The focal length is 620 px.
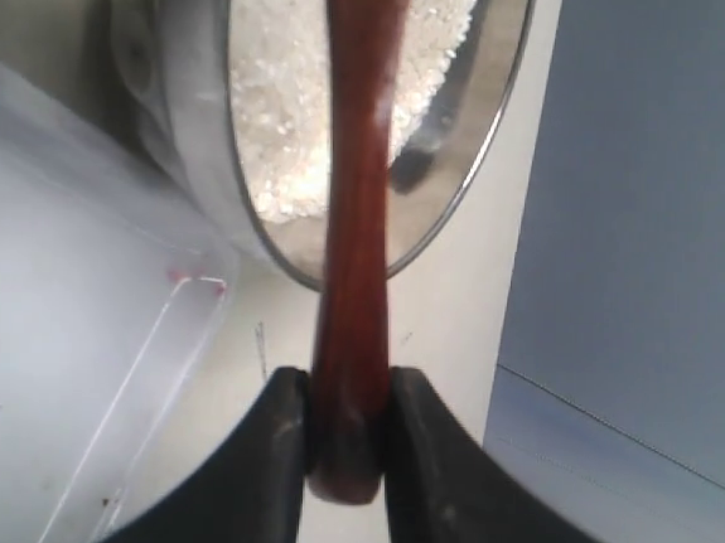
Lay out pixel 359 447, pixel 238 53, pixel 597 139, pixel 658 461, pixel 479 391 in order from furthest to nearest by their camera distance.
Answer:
pixel 658 461, pixel 597 139, pixel 479 391, pixel 238 53, pixel 359 447

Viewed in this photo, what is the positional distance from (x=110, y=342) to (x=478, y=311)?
35.8 centimetres

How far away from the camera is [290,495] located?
2.97 inches

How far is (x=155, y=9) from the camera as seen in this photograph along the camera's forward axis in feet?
0.351

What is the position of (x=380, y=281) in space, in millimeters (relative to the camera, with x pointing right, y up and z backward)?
(3, -2, -103)

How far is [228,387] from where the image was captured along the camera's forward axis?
0.828ft

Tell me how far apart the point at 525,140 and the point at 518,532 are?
411mm

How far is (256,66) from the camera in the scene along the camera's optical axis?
0.134 m

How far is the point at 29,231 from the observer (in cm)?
15.3

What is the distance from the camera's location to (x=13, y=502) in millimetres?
178

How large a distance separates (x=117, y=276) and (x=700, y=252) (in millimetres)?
735

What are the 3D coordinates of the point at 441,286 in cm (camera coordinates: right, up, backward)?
(5.3, -1.0, -41.6)

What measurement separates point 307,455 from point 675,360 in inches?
34.42

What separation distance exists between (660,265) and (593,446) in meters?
0.355

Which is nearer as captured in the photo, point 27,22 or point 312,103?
point 27,22

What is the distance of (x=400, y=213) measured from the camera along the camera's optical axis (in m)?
0.198

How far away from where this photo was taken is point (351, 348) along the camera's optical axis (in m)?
0.103

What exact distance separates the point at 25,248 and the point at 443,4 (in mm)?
141

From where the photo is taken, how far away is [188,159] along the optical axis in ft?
0.398

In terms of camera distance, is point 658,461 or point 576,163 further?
point 658,461

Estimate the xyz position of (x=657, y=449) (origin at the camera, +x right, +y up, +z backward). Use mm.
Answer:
(432, -260, -937)

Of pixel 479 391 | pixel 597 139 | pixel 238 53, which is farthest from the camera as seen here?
pixel 597 139
